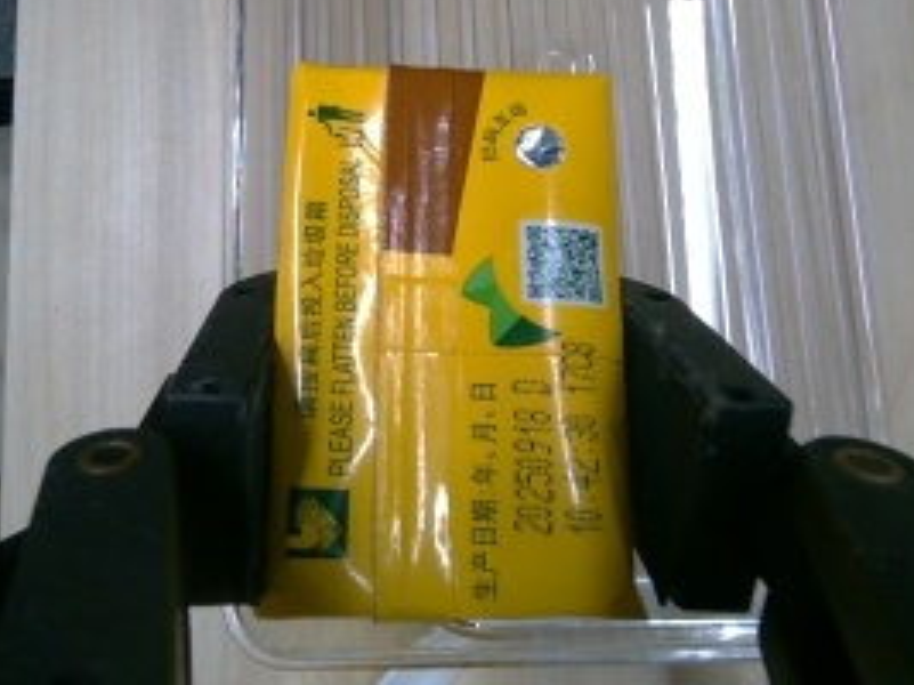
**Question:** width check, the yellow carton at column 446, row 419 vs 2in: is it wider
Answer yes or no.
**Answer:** no

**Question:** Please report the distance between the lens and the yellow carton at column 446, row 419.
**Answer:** Close to 2.8in.

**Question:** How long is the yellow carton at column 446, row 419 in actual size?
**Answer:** That's around 2.1in.

